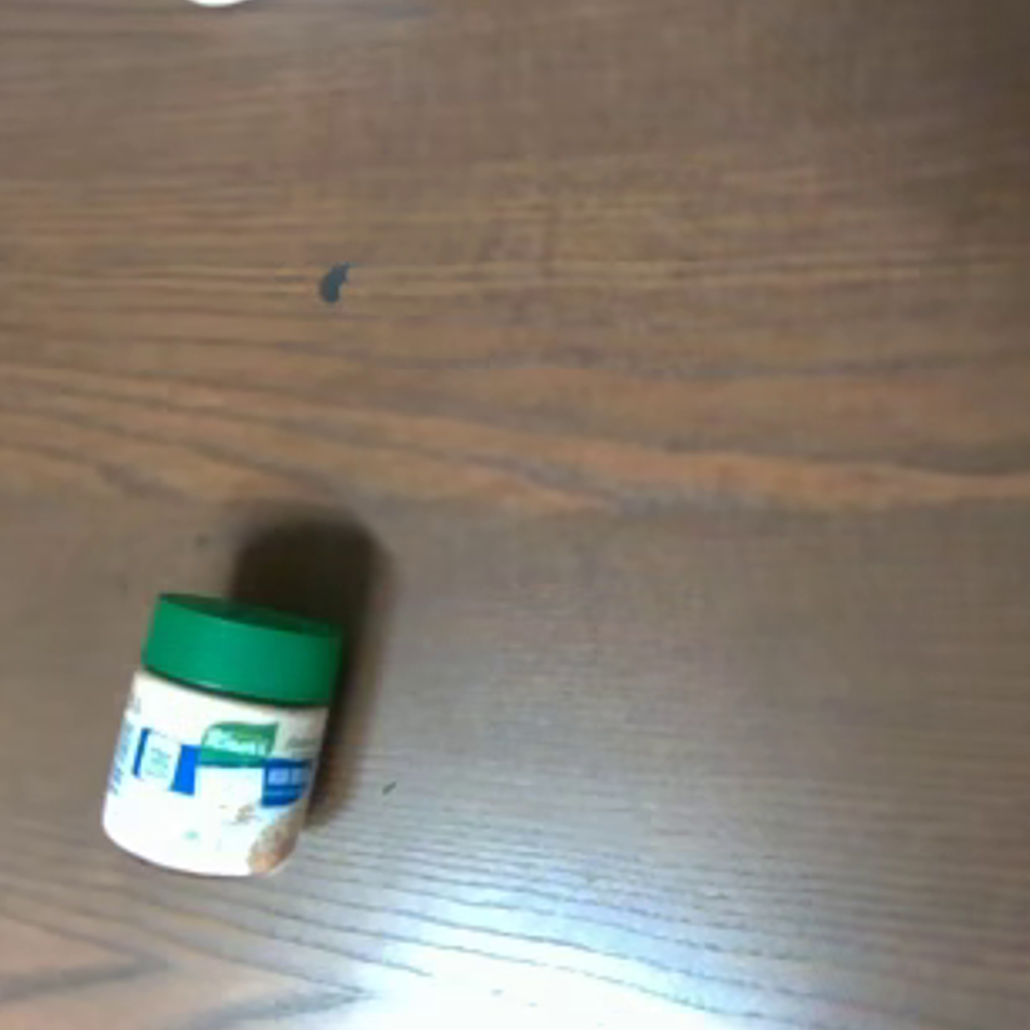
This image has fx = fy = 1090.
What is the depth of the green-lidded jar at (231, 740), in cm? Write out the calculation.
Real span ~ 6.3 cm
Opposite edges: (124, 715), (313, 760)
Span in pixels = sqrt((313 - 124)**2 + (760 - 715)**2) = 194 px
Depth = focal length * real span / span in pixels = 1090 * 6.3 / 194 = 35.4 cm
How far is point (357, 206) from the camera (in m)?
0.418
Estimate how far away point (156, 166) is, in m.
0.444
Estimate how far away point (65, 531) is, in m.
0.444
